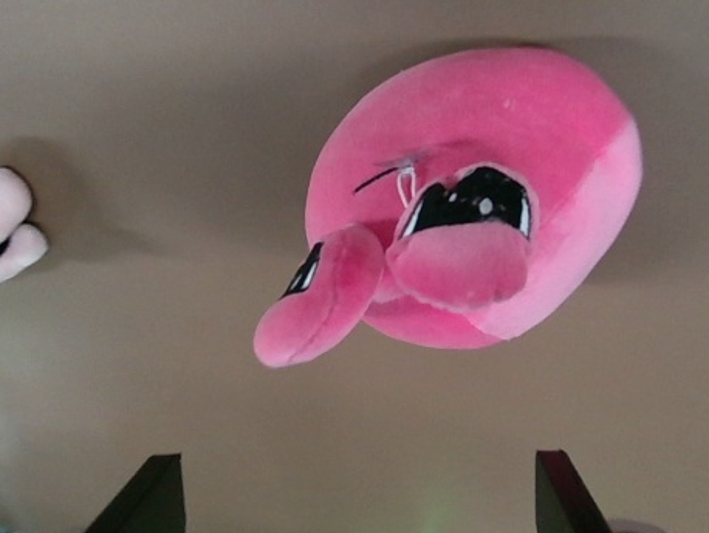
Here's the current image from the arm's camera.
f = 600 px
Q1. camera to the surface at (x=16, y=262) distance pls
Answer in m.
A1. approx. 0.551 metres

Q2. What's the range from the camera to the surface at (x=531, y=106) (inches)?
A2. approx. 10.1 inches

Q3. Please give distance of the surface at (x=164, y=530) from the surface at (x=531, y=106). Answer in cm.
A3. approx. 21.2 centimetres

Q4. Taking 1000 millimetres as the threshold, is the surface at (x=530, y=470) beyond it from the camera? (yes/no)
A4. no

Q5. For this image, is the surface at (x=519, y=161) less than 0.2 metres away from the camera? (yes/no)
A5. no

